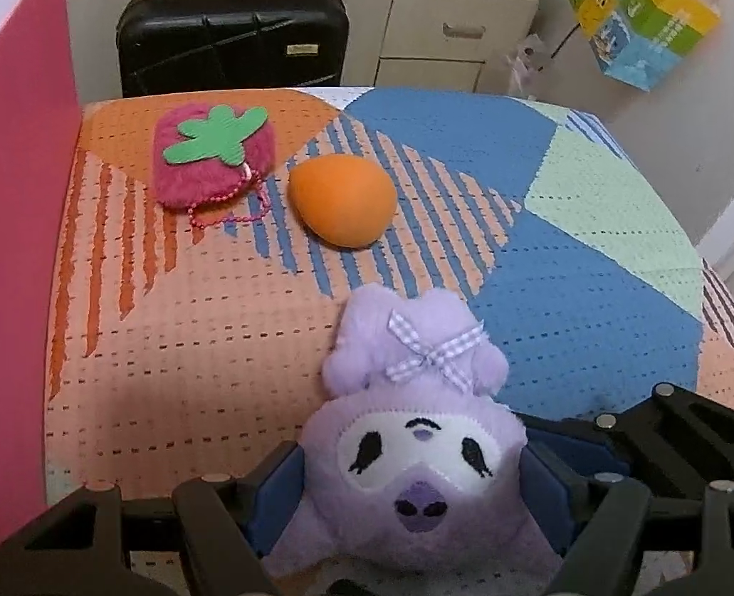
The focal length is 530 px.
Operator: The orange ball at x=342, y=199 — depth?
Robot: 22.0 cm.
Operator: Estimate how far from the lens the table at x=579, y=260 is.
Robot: 26.7 cm.
Operator: Can you see whether the red strawberry pouch at x=211, y=157 or the black suitcase at x=231, y=43 is farther from the camera?
Robot: The black suitcase.
